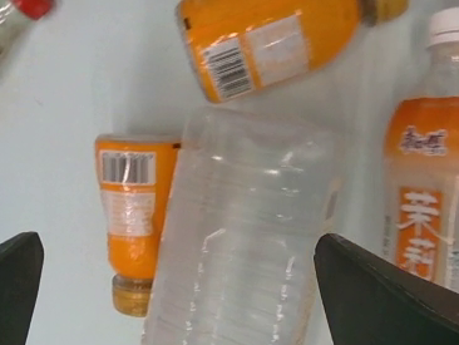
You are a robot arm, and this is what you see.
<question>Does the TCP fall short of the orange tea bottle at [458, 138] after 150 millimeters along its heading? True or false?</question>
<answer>False</answer>
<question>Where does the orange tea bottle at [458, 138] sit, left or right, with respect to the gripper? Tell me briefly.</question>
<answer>The lateral correction needed for the orange tea bottle at [458, 138] is to the right.</answer>
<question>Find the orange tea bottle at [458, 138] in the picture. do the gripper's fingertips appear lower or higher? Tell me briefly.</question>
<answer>The gripper's fingertips are lower in the picture.</answer>
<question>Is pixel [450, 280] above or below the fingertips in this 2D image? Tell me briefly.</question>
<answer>Pixel [450, 280] appears below the fingertips in the 2D image.</answer>
